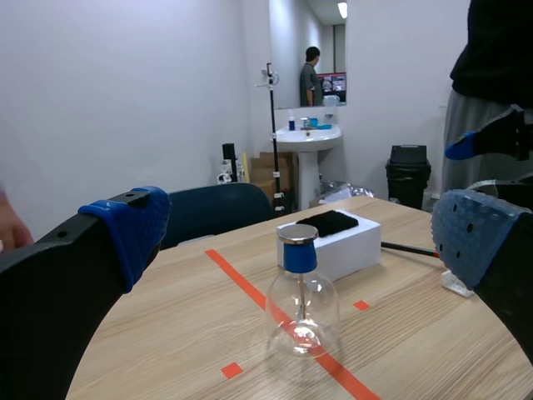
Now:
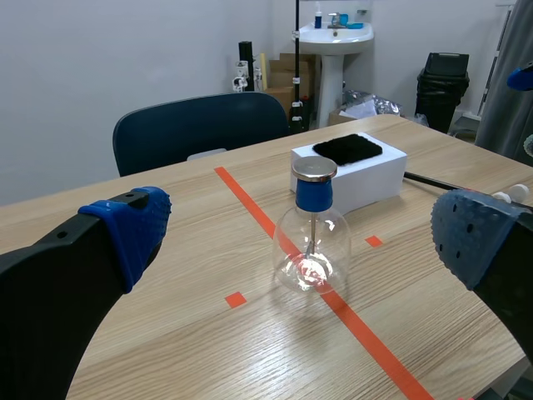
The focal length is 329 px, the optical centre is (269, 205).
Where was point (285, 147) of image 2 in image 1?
[270, 228]
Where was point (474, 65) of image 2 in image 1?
[432, 154]
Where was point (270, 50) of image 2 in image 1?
[250, 151]
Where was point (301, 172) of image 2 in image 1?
[286, 237]
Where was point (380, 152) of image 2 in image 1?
[356, 224]
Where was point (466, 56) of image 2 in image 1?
[424, 146]
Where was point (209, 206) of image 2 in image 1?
[201, 284]
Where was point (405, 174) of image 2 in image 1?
[383, 244]
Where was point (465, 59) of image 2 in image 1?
[423, 149]
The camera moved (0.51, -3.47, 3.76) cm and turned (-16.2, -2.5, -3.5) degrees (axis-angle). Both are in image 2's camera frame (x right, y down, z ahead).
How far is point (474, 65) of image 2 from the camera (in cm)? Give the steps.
In image 1: (432, 154)
Lens distortion: small
With the camera's turn undone = (432, 154) rotated by (16.2, 2.5, 3.5) degrees = (472, 61)
Parallax in y = 61 - 65 = -4 px, too small to triangulate
Estimated depth ≈ 232.6 cm
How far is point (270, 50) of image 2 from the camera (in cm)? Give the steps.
In image 1: (250, 151)
Lens distortion: small
With the camera's turn undone = (250, 151) rotated by (16.2, 2.5, 3.5) degrees = (270, 47)
Parallax in y = 47 - 50 = -3 px, too small to triangulate
Estimated depth ≈ 258.3 cm
